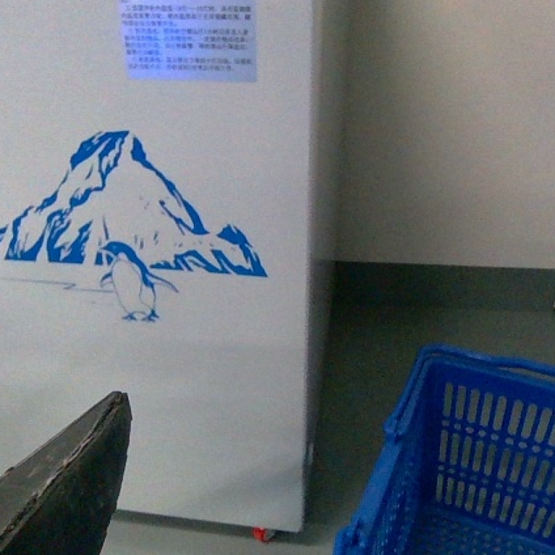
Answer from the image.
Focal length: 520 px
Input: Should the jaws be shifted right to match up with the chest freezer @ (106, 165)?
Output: no
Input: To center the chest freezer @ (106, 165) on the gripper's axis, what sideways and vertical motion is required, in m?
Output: It's 0.166 meters left and 0.052 meters down in the gripper's frame.
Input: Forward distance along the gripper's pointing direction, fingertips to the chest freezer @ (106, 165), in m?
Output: Estimated 0.348 meters.
